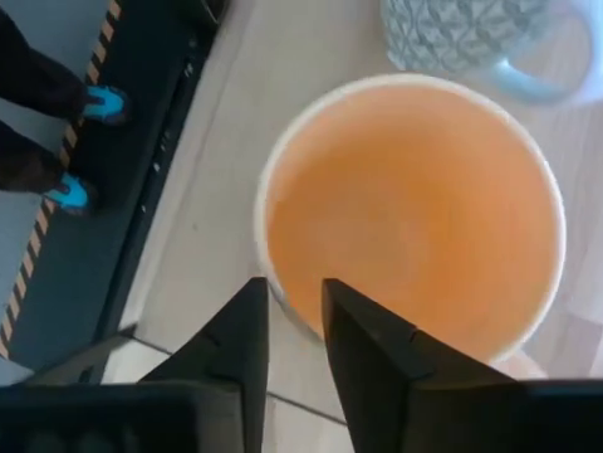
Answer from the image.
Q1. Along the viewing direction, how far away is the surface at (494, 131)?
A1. about 11.2 cm

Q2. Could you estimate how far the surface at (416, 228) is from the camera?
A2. about 15.5 cm

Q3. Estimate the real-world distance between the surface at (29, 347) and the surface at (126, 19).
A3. about 91.0 cm

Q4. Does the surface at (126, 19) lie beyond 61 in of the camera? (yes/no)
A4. no

